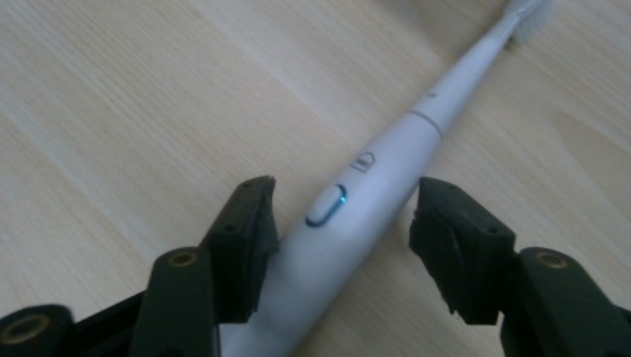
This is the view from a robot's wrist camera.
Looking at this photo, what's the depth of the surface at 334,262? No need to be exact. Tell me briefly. Its depth is about 10 cm.
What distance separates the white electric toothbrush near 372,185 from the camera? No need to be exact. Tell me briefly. Approximately 11 cm.
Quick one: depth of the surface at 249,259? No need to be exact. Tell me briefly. 7 cm from the camera.
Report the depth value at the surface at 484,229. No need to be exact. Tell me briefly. It's 7 cm away.
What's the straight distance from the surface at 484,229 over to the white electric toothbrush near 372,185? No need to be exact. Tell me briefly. 5 cm or so.
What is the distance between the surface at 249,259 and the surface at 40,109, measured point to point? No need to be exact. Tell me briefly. It's about 12 cm.
